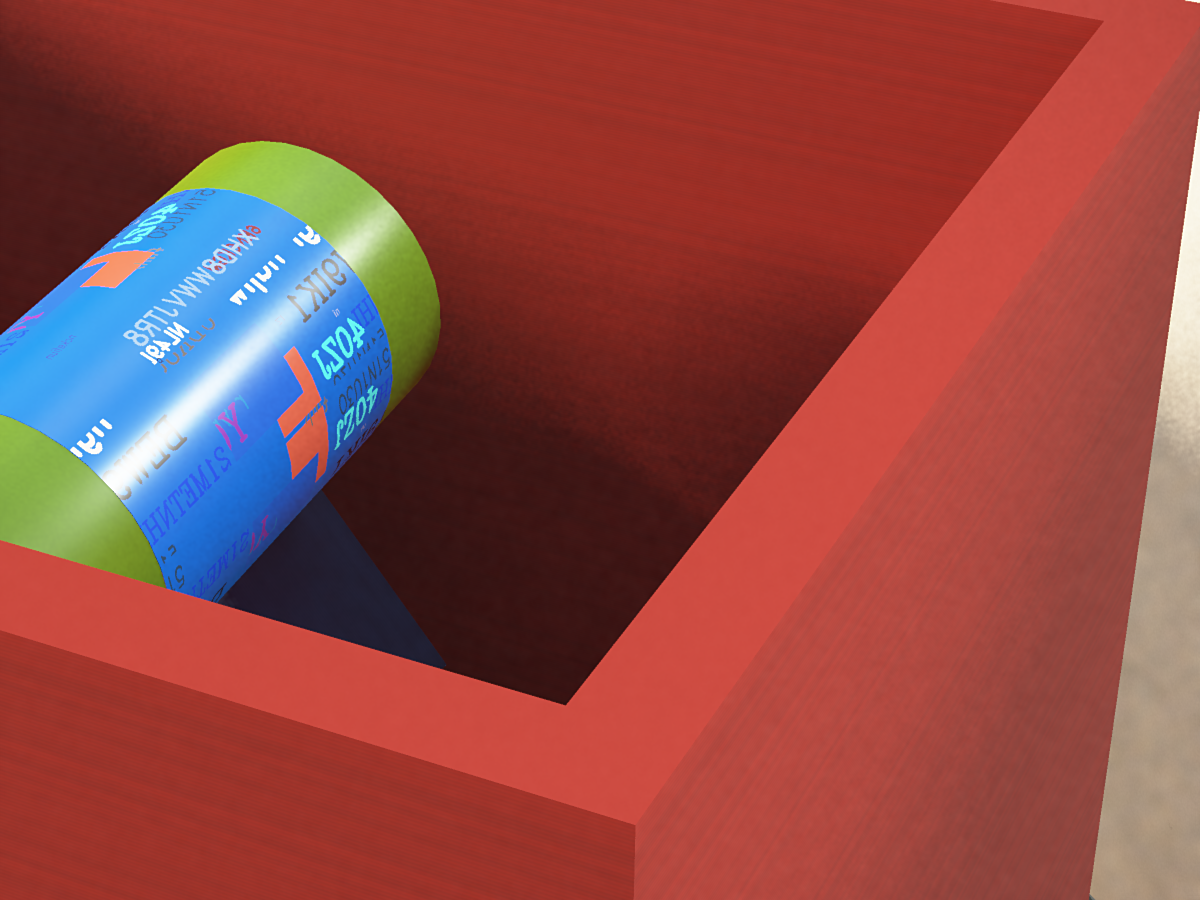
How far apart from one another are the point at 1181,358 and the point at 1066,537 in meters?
0.59

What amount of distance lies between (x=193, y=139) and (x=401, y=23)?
5.0 centimetres

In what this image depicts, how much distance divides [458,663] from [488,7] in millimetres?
129

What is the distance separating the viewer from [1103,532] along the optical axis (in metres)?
0.40

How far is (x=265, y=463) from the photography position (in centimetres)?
36.7

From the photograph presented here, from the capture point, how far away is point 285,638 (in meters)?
0.25

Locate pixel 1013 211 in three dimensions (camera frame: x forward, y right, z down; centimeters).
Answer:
(33.0, 5.0, -2.9)

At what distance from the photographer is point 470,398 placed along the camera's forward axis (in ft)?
1.52

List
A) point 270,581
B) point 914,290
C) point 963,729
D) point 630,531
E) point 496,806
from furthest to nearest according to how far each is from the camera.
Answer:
point 630,531
point 270,581
point 963,729
point 914,290
point 496,806

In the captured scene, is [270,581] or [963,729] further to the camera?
[270,581]

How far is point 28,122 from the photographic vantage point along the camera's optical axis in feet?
1.56

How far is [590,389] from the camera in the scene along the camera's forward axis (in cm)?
45.0

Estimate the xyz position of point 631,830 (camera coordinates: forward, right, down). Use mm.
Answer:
(232, 3, 32)

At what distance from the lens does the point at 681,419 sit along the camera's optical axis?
1.461 feet

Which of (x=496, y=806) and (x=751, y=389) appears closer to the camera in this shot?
(x=496, y=806)

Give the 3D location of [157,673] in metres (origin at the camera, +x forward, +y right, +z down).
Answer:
(0.249, -0.040, 0.020)

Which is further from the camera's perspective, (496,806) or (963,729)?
(963,729)

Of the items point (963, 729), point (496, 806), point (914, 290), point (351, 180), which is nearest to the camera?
point (496, 806)

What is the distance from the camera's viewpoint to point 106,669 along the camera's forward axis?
0.25 metres

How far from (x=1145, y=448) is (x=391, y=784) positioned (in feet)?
0.68

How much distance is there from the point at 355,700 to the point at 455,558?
0.774 feet

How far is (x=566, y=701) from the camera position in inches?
19.15

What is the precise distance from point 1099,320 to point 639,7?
9.2 cm
